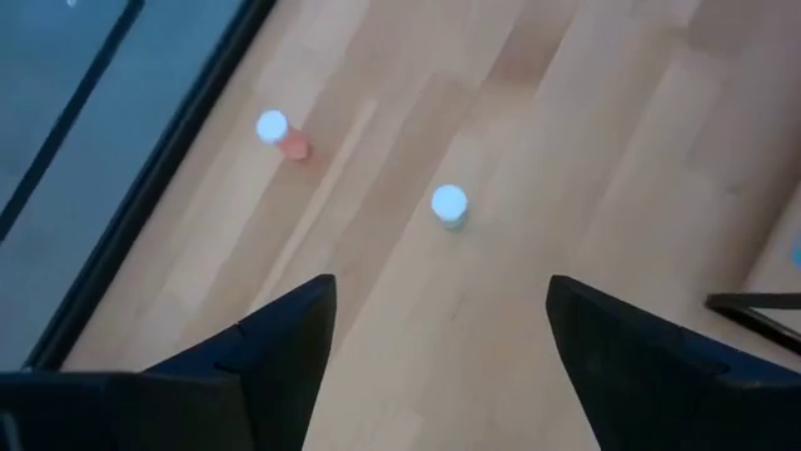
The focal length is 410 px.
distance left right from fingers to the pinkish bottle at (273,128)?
120 millimeters left

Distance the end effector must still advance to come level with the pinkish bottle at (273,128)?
248 millimeters

